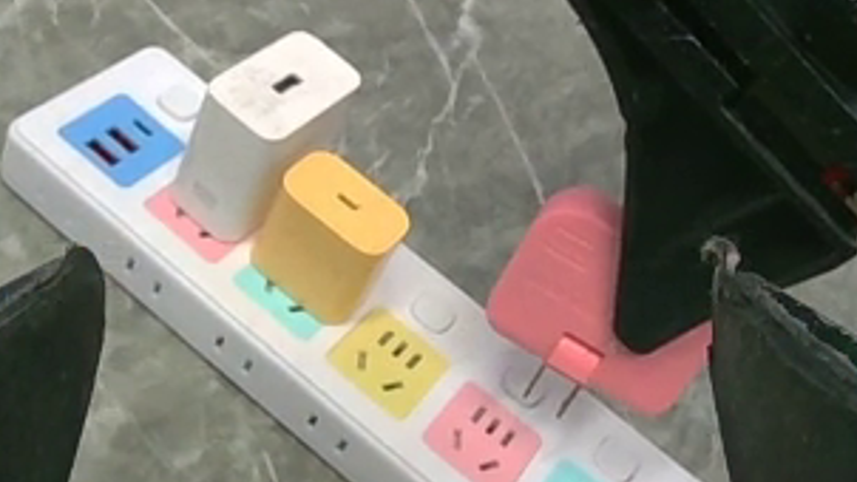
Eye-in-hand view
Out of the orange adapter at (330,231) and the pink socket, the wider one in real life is the orange adapter.
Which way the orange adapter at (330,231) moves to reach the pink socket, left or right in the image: right.
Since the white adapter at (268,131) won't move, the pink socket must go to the left in the image to meet it.
